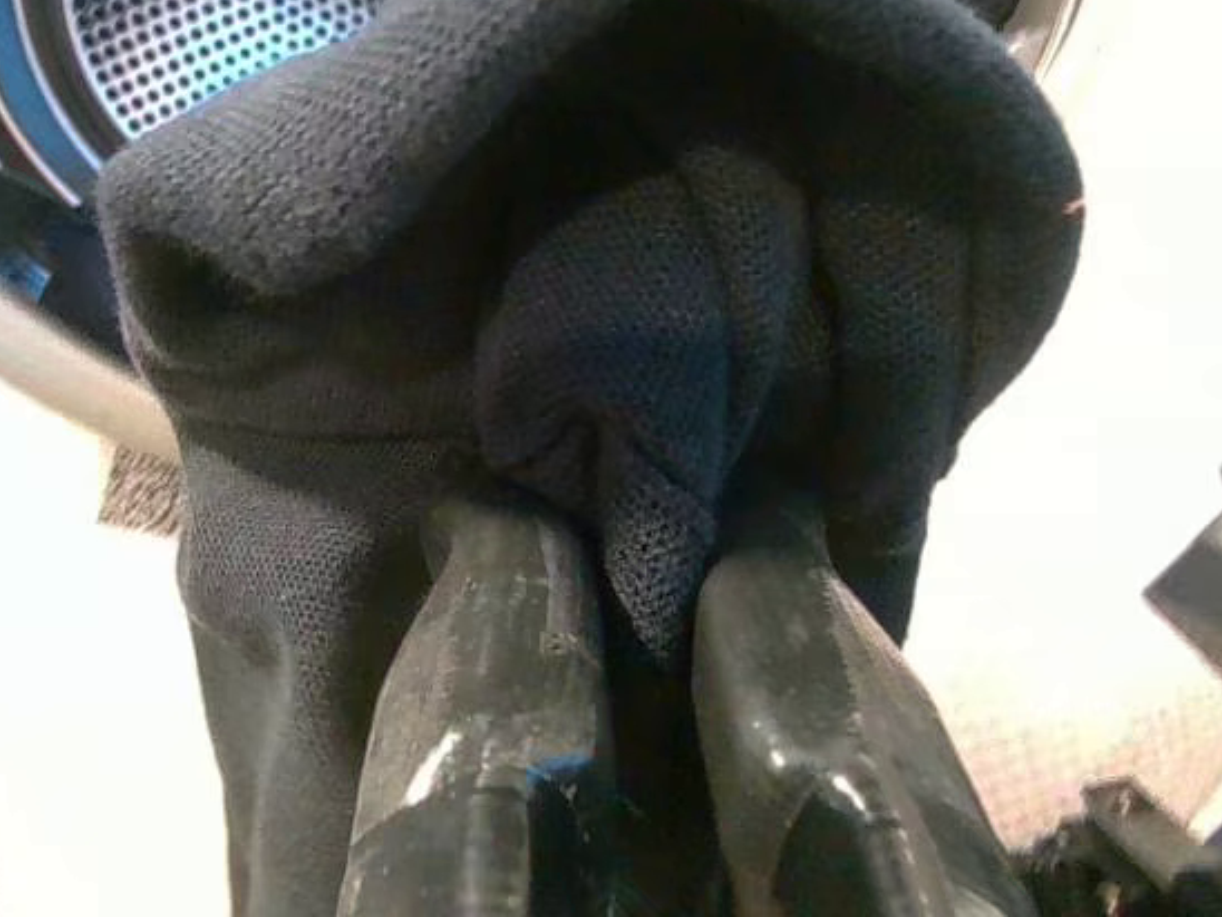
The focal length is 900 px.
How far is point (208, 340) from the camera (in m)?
0.083
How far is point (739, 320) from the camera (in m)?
0.073
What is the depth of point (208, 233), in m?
0.063
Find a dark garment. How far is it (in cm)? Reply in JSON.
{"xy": [667, 197], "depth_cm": 7.2}
